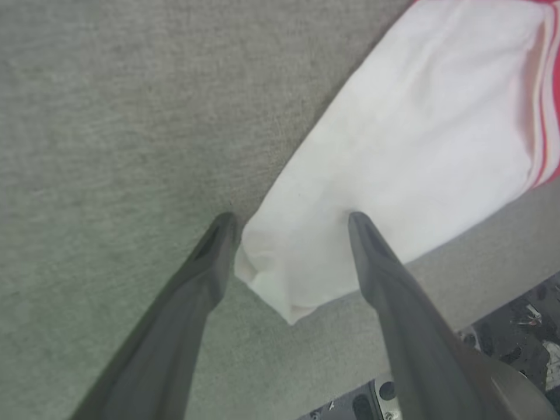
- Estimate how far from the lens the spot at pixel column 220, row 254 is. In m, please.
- roughly 0.086 m
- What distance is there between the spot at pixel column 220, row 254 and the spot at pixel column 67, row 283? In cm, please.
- roughly 5.4 cm
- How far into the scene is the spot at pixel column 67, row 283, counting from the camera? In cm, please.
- roughly 9.7 cm
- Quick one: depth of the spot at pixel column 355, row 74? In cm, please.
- roughly 10.2 cm
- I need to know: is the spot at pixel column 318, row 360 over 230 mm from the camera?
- no
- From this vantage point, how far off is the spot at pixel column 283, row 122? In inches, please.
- roughly 4.0 in
